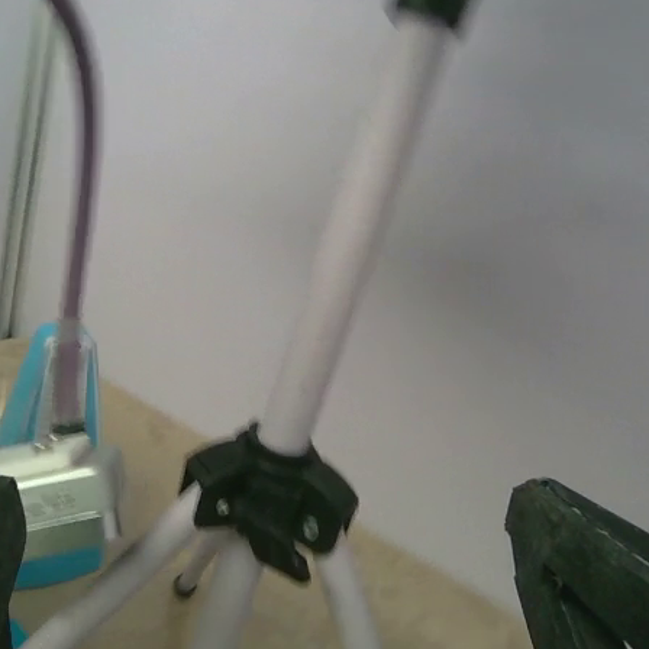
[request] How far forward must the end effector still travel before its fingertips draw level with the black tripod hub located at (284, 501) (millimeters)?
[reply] Something like 73 mm.
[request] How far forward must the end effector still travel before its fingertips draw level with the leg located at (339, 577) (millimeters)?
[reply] Something like 66 mm.
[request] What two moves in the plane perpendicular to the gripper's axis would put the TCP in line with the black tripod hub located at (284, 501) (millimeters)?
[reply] Go 6 mm right and 69 mm down.
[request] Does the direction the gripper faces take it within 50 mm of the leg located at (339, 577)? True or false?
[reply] false
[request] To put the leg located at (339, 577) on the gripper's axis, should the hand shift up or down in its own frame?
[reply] Go down.
